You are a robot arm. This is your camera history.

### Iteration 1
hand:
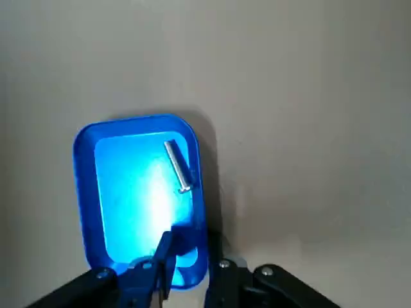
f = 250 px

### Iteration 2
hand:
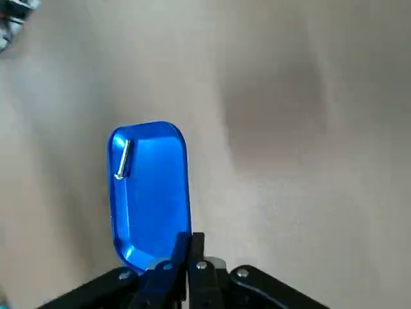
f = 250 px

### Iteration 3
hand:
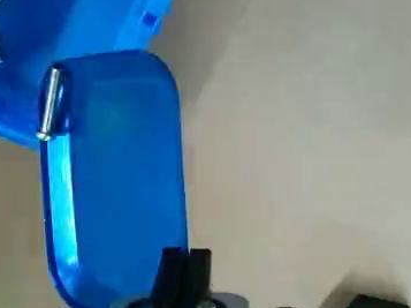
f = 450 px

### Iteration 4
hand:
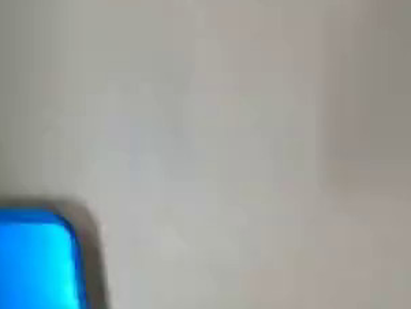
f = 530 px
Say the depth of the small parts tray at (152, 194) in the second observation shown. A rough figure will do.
175 mm.
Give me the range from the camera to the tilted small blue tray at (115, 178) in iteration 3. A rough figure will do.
168 mm.
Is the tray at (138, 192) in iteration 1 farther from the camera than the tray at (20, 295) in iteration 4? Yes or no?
No.
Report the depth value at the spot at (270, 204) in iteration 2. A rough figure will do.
268 mm.
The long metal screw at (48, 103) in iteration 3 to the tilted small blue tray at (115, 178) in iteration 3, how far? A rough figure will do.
37 mm.
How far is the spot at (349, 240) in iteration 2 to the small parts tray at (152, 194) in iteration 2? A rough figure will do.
190 mm.
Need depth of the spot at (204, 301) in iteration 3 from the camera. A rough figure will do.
115 mm.
